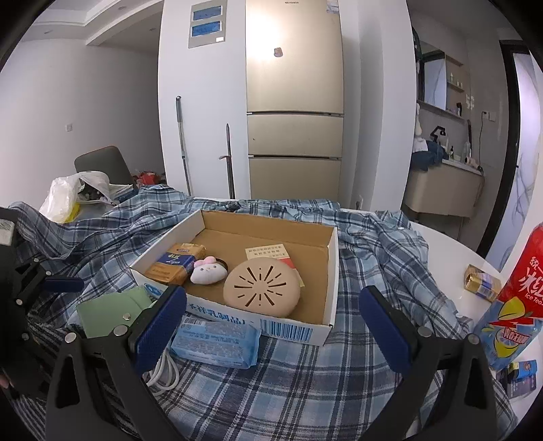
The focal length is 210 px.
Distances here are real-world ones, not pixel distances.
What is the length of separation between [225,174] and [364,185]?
1119 mm

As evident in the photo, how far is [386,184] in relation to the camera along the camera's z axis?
1.180m

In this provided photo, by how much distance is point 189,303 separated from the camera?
20.0cm

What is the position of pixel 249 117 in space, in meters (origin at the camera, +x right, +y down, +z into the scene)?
(-0.113, -0.591, 1.019)

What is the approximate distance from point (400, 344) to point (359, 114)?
1.722 meters

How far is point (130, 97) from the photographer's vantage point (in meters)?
2.144

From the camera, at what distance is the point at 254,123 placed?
1.035 metres

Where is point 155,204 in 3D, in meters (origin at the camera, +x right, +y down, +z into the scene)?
(-0.273, -0.053, 0.441)

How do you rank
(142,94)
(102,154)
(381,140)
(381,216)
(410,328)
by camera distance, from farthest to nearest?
(142,94), (381,140), (102,154), (381,216), (410,328)

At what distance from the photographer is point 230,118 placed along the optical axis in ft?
4.831

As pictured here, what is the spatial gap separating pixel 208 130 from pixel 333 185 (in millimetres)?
1100

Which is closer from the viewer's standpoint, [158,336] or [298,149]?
[158,336]

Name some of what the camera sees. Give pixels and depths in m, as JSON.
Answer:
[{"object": "plush toy", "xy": [207, 270], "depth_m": 0.246}]

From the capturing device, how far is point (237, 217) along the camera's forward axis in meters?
0.353

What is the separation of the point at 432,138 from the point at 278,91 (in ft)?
4.546

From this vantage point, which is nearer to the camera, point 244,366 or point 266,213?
point 244,366

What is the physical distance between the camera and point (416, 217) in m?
1.627

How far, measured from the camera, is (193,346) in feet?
0.516
